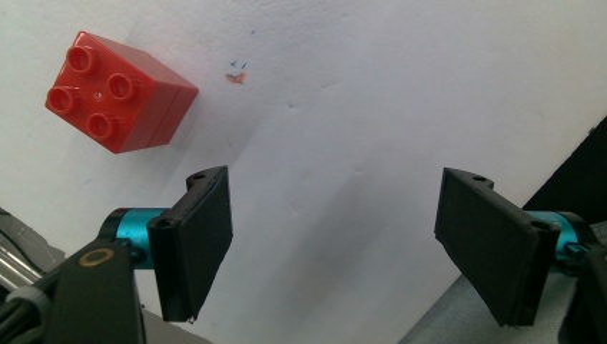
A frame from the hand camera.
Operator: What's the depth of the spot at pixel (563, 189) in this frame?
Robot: 129 millimetres
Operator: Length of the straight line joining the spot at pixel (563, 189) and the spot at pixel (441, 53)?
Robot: 77 millimetres
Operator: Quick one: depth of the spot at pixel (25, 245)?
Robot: 155 millimetres
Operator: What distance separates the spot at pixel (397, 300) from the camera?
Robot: 141 millimetres
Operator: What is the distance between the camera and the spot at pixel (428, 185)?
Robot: 132 millimetres
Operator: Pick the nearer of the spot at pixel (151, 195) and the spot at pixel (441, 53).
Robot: The spot at pixel (441, 53)
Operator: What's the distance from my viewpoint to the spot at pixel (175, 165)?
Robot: 141 millimetres
